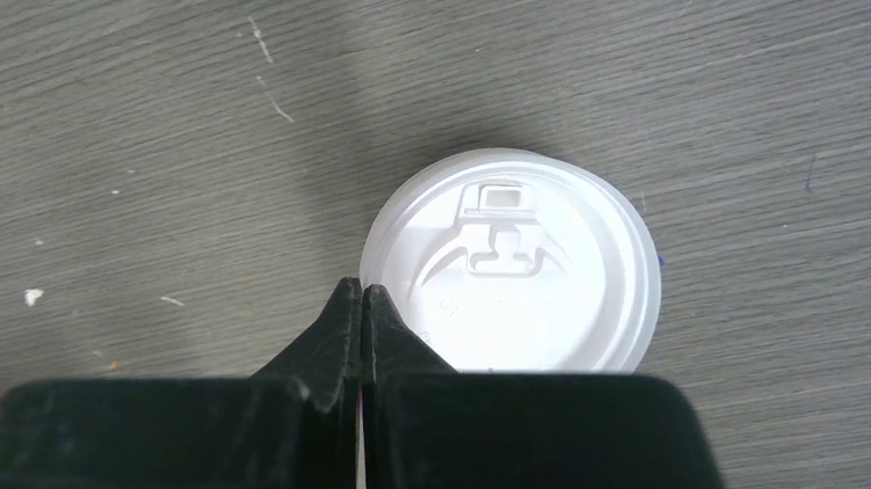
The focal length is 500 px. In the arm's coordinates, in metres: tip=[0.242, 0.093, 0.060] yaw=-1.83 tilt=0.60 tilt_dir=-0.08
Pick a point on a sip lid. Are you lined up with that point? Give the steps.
Sip lid: pixel (510, 256)
Going straight down, the gripper lands at: (370, 272)
Offset right in the picture ≈ 0.045 m
Offset up in the picture ≈ 0.006 m
Picture right, in the arm's axes = (cos(yaw), sin(yaw)) = (cos(-1.83), sin(-1.83)) = (-0.256, -0.967)
Picture up, in the arm's axes = (-sin(yaw), cos(yaw)) = (0.967, -0.256)
Move = offset right * picture right + offset up * picture up = 0.045 * (-0.256, -0.967) + 0.006 * (0.967, -0.256) = (-0.006, -0.045) m
Goal = tip + move = (0.242, 0.093) + (-0.006, -0.045) = (0.236, 0.048) m
Distance to move = sqrt((-0.006)^2 + (-0.045)^2) = 0.045 m
Lined up (within 0.02 m)? 0.045 >= 0.02, so no
